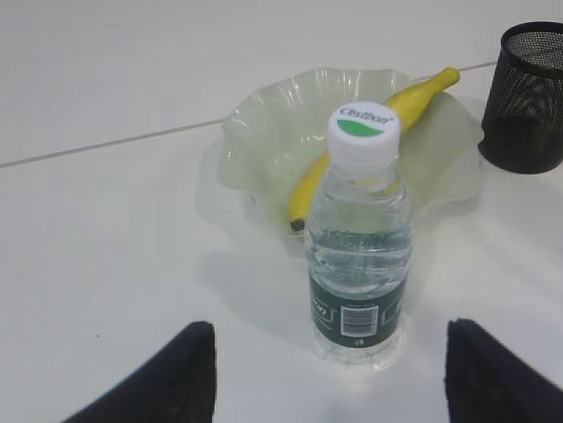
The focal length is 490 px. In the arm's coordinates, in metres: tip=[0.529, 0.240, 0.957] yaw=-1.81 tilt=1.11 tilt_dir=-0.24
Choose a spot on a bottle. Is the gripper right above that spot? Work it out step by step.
Bottle: pixel (357, 226)
Where the gripper would land: below the picture
Error right in the picture ≈ 0.015 m
Error up in the picture ≈ 0.103 m
Picture right, in the arm's axes = (cos(yaw), sin(yaw)) = (cos(-1.81), sin(-1.81)) = (-0.237, -0.972)
Picture up, in the arm's axes = (-sin(yaw), cos(yaw)) = (0.972, -0.237)
Move = error right × picture right + error up × picture up = 0.015 × (-0.237, -0.972) + 0.103 × (0.972, -0.237) = (0.097, -0.039) m
Goal = tip + move = (0.529, 0.240) + (0.097, -0.039) = (0.626, 0.201) m
Length of the move = √(0.097² + (-0.039)²) = 0.105 m
Lined up (within 0.02 m)? 0.105 ≥ 0.02, so no
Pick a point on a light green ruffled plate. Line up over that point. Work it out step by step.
Light green ruffled plate: pixel (275, 133)
Where the gripper would land: below the picture
Error right in the picture ≈ -0.047 m
Error up in the picture ≈ 0.311 m
Picture right, in the arm's axes = (cos(yaw), sin(yaw)) = (cos(-1.81), sin(-1.81)) = (-0.237, -0.972)
Picture up, in the arm's axes = (-sin(yaw), cos(yaw)) = (0.972, -0.237)
Move = error right × picture right + error up × picture up = -0.047 × (-0.237, -0.972) + 0.311 × (0.972, -0.237) = (0.313, -0.028) m
Goal = tip + move = (0.529, 0.240) + (0.313, -0.028) = (0.842, 0.212) m
Length of the move = √(0.313² + (-0.028)²) = 0.314 m
Lined up already (within 0.02 m)? 0.314 ≥ 0.02, so no
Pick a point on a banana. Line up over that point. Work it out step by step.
Banana: pixel (411, 100)
Where the gripper would land: below the picture
Error right in the picture ≈ 0.074 m
Error up in the picture ≈ 0.311 m
Picture right, in the arm's axes = (cos(yaw), sin(yaw)) = (cos(-1.81), sin(-1.81)) = (-0.237, -0.972)
Picture up, in the arm's axes = (-sin(yaw), cos(yaw)) = (0.972, -0.237)
Move = error right × picture right + error up × picture up = 0.074 × (-0.237, -0.972) + 0.311 × (0.972, -0.237) = (0.285, -0.146) m
Goal = tip + move = (0.529, 0.240) + (0.285, -0.146) = (0.814, 0.094) m
Length of the move = √(0.285² + (-0.146)²) = 0.320 m
Lined up already (within 0.02 m)? 0.320 ≥ 0.02, so no
